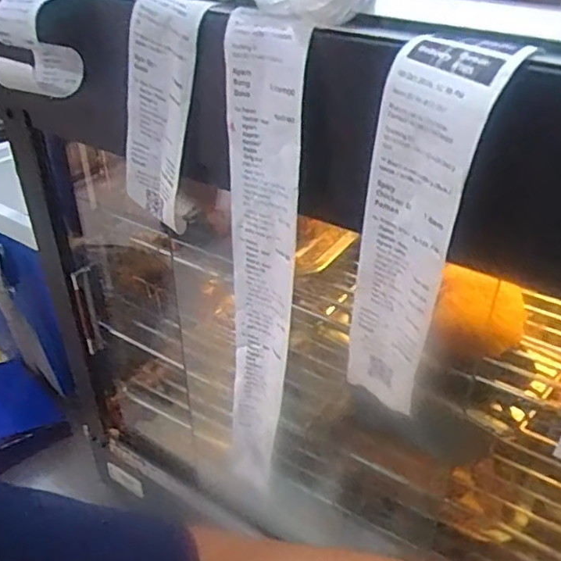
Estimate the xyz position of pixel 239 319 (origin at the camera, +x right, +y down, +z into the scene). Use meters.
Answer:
(-0.030, 0.029, 0.435)

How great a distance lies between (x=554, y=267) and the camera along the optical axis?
1.096ft

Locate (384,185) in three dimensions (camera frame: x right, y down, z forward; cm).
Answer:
(5.6, -5.2, 32.3)

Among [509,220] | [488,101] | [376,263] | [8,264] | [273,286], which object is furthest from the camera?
[8,264]

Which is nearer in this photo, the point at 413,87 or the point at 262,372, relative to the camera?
the point at 413,87

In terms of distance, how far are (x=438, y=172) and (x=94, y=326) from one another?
450 millimetres

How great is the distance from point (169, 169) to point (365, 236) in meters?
0.161

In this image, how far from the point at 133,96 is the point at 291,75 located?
13.4 cm

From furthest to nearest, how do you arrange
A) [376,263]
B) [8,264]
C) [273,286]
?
[8,264], [273,286], [376,263]

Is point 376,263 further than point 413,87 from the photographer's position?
Yes

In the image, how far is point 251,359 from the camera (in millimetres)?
443

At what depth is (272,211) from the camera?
377mm

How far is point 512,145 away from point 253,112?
5.95 inches

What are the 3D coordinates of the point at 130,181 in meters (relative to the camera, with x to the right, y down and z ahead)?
(-0.112, -0.074, 0.447)

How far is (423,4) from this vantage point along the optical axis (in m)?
0.307

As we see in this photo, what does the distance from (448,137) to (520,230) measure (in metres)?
0.074

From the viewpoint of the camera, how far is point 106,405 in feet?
2.433

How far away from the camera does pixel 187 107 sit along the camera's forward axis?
388 millimetres

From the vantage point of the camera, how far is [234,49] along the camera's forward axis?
13.55 inches

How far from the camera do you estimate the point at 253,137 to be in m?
0.366

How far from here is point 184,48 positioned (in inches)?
14.41

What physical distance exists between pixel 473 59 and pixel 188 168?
0.688 ft

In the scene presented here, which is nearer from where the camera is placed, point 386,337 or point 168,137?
point 386,337
